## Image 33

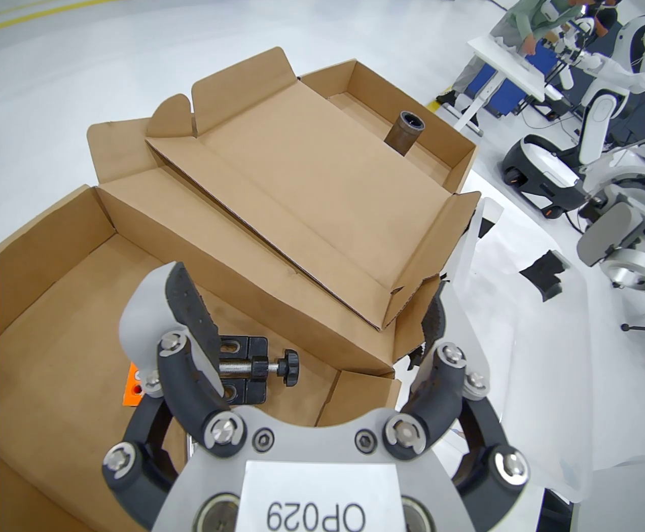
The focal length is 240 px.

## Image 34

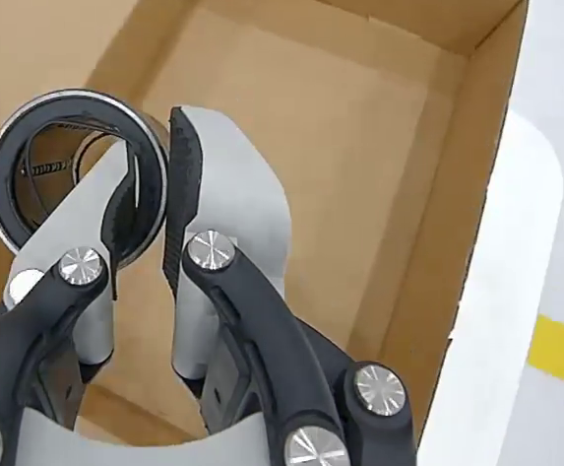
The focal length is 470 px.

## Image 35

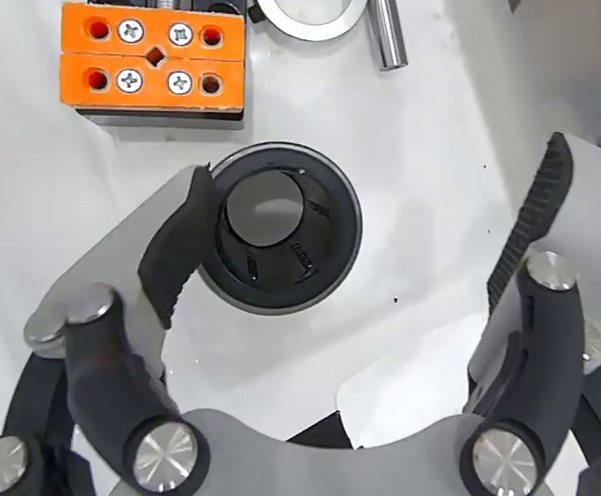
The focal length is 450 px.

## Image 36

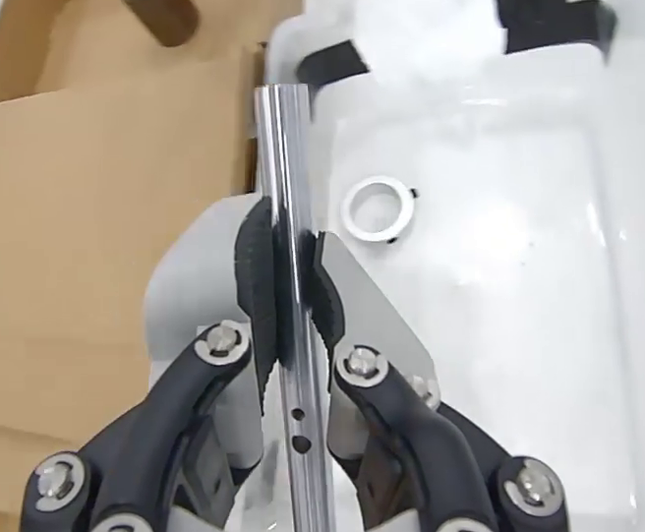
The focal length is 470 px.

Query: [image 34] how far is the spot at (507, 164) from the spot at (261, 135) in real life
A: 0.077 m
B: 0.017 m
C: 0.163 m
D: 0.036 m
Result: C: 0.163 m
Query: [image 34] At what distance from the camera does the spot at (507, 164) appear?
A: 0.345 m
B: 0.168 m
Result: A: 0.345 m
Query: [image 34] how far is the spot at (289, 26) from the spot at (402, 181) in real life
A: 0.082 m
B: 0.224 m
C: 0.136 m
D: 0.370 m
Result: C: 0.136 m
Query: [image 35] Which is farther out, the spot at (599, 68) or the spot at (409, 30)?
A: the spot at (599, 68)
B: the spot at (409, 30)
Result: B: the spot at (409, 30)
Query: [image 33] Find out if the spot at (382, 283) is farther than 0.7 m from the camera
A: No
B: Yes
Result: A: No
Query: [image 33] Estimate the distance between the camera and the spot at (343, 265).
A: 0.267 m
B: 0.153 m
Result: A: 0.267 m
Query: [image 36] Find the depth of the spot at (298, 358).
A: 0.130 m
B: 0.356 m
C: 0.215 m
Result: A: 0.130 m
